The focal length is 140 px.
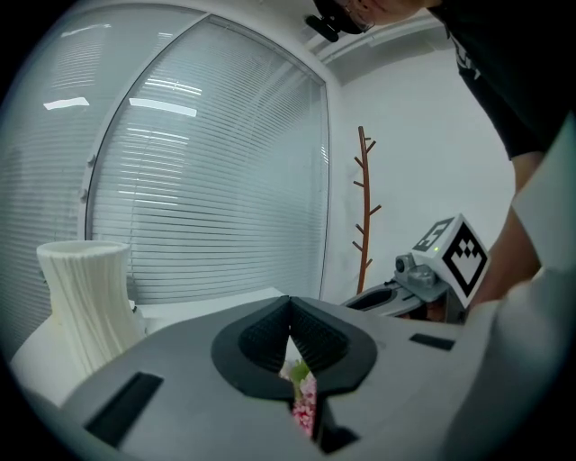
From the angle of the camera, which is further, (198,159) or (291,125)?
(291,125)

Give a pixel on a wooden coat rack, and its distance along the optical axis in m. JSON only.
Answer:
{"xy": [366, 212], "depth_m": 0.741}

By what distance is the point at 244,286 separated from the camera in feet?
1.79

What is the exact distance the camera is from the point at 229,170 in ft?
1.57

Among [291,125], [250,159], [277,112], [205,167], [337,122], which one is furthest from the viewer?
[337,122]

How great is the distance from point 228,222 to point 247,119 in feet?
1.57

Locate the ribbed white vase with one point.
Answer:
(87, 296)

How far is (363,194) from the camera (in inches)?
36.02

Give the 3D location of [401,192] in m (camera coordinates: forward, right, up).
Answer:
(0.713, 0.734, 0.247)

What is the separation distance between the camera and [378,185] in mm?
825

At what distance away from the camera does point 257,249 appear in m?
0.58

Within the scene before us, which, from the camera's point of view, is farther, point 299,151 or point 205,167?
point 299,151

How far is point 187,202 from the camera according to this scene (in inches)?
15.67

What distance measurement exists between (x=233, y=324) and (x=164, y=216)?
483 mm

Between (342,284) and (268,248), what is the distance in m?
0.70

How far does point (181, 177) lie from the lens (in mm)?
376

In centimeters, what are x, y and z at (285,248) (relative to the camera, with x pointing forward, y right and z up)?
(67.5, -1.4, -8.9)

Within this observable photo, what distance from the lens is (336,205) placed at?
36.78 inches

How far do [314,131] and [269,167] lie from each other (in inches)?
19.17
